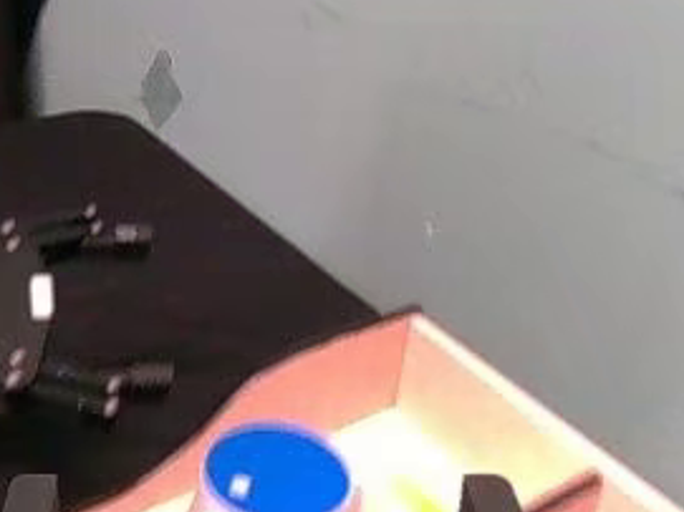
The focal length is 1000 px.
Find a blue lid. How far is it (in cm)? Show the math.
Pixel: (278, 470)
Endpoints: (205, 474), (347, 474)
Apparent size = 347 - 205 = 142 px
True size ≈ 5.0 cm
Depth = focal length × true size / apparent size = 1000 × 5.0 / 142 = 35.2 cm
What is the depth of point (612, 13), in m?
0.488
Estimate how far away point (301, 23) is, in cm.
69.9
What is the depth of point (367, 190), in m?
0.680
